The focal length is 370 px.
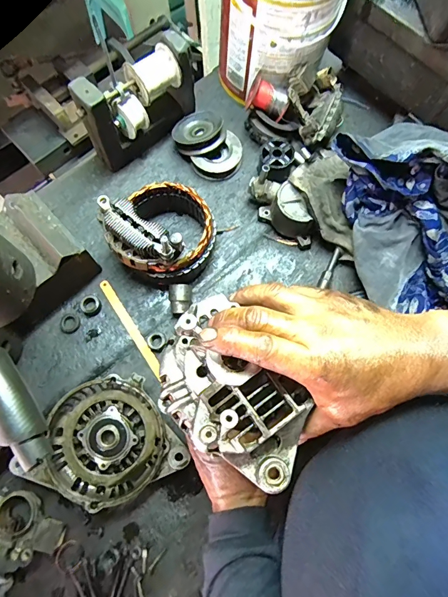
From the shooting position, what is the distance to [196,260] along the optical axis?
1.582 feet

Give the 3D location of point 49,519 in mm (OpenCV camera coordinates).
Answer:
(-204, 259, 433)

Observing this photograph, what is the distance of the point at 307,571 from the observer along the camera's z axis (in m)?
0.257

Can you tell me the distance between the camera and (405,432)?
265mm

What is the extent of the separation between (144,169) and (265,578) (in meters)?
0.539

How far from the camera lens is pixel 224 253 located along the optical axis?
0.539 m

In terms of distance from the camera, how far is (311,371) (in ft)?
0.838

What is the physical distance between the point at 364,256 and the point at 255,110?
276 mm

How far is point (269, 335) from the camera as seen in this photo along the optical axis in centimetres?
26.0

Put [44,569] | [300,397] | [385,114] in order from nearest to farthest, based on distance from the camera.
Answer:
[300,397]
[44,569]
[385,114]

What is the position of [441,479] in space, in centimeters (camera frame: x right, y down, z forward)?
(12.7, 10.6, 21.6)

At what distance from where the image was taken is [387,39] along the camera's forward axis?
501 mm

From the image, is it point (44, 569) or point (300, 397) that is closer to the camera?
point (300, 397)

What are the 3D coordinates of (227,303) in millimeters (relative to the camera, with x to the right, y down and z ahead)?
(3, 4, 320)

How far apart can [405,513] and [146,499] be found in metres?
0.337

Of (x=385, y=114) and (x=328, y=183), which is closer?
(x=328, y=183)

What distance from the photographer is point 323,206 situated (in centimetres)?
50.0

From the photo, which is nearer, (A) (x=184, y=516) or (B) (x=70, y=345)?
(A) (x=184, y=516)

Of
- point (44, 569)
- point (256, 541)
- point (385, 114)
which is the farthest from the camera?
point (385, 114)

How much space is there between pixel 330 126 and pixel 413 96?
4.64 inches

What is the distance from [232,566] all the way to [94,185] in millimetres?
519

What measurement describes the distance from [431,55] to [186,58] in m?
0.314

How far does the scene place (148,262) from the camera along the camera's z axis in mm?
455
